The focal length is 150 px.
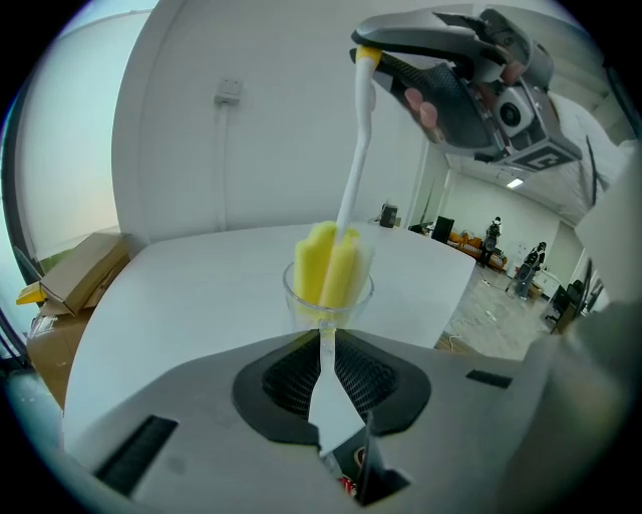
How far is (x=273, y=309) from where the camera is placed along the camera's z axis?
0.208m

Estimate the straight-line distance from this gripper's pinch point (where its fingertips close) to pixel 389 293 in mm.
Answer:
197

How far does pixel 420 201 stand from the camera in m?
2.319

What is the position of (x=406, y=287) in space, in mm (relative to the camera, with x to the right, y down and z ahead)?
(175, 65, 289)

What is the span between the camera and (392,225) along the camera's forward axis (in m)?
0.760

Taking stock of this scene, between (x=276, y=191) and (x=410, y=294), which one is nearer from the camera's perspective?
(x=410, y=294)

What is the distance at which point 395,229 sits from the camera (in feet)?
2.462

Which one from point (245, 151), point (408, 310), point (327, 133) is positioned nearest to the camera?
point (408, 310)

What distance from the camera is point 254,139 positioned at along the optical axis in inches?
16.70

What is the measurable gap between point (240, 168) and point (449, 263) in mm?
791

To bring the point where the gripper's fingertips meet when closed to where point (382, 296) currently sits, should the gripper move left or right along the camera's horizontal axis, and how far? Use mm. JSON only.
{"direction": "right", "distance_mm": 100}

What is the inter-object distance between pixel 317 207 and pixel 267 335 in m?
0.646

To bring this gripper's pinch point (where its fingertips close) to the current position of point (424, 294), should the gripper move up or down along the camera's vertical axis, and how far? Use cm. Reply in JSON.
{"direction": "down", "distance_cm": 2.5}

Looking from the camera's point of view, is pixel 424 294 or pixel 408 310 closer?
pixel 408 310

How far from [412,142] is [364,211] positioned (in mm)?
986

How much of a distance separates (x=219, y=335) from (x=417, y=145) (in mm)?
1970

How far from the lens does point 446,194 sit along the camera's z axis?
358.0cm

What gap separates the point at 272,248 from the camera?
15.39 inches

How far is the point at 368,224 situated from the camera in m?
0.770

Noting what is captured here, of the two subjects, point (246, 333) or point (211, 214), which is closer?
point (246, 333)

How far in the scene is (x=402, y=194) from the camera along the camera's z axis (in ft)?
4.366

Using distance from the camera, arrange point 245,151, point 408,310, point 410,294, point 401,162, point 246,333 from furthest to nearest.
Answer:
point 401,162 → point 245,151 → point 410,294 → point 408,310 → point 246,333

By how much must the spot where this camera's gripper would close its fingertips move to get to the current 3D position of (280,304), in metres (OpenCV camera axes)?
(-0.072, 0.020, 0.109)

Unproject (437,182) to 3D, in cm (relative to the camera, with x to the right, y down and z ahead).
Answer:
(261.2, -168.7, 274.9)

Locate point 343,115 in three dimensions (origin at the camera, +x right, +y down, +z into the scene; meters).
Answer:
(0.101, -0.679, 0.573)

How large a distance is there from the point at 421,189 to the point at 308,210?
2414 millimetres

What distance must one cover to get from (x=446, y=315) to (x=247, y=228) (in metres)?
0.653
